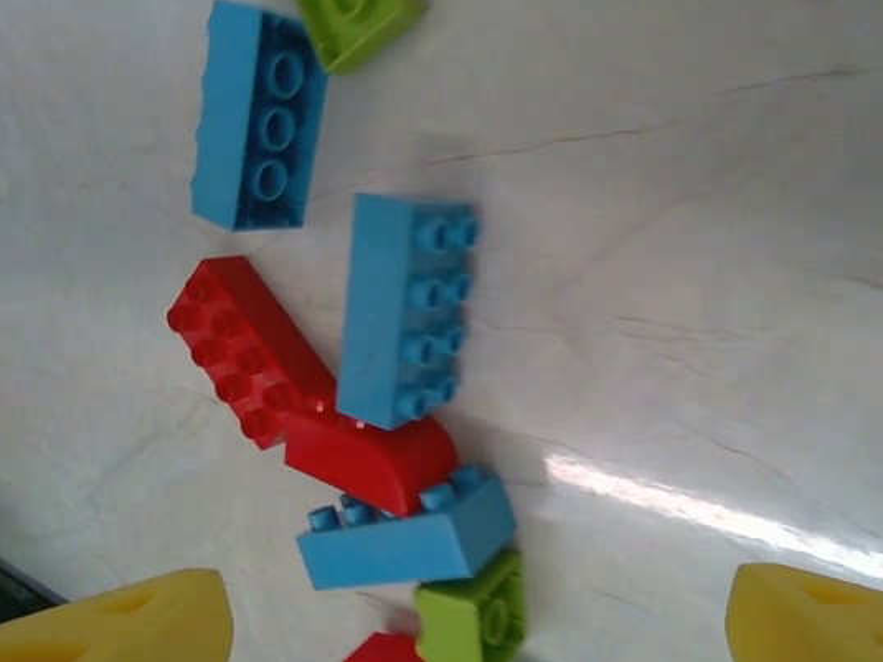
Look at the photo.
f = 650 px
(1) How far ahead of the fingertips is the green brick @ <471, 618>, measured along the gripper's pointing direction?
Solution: About 6.3 centimeters, forward only.
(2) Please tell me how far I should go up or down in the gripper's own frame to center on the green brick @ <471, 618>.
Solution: The gripper should go 7.4 centimeters down.
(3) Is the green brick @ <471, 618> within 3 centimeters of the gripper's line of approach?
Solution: No.
